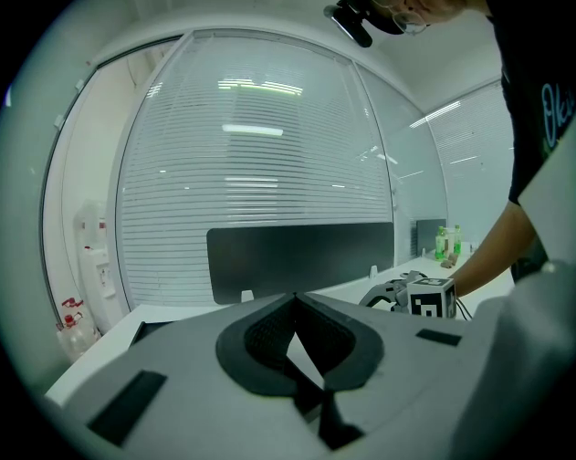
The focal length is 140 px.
<question>How far would I have to move to get from the spot at pixel [215, 140] to the dark divider panel at [298, 256] in a straight line (centimeters)? Roughly is fine. Number only.</question>
<answer>49</answer>
<question>What's the depth of the spot at pixel [176, 142] in this frame (centimeters)? Roughly is fine. Number only.</question>
<answer>35</answer>
<question>From this vantage point, how far off is the spot at pixel [329, 302] (centimeters)? Roughly is fine. Number only.</question>
<answer>9</answer>
